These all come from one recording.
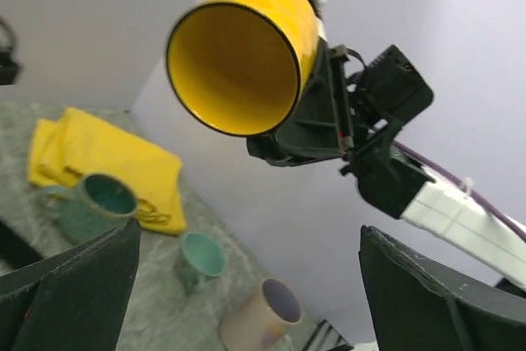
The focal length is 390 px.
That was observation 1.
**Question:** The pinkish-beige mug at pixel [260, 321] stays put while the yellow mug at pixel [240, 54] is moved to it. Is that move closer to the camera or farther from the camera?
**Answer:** farther

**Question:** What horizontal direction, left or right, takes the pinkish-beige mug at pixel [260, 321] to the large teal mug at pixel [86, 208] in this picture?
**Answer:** left

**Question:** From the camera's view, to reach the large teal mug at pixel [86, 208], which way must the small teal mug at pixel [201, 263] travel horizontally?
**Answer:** left

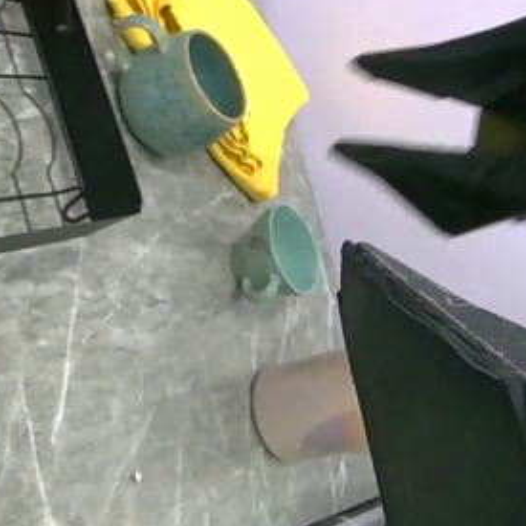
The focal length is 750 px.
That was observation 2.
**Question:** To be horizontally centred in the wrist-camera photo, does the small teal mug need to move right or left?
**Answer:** right

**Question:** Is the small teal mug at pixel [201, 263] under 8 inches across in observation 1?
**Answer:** yes

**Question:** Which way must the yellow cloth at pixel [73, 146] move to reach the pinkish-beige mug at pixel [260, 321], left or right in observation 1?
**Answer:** right

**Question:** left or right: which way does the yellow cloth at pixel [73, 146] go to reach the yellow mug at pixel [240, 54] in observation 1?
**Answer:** right

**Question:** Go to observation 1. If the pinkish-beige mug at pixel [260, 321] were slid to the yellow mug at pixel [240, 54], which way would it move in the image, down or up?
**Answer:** up

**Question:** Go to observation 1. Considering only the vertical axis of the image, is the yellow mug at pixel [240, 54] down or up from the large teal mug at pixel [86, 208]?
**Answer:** up

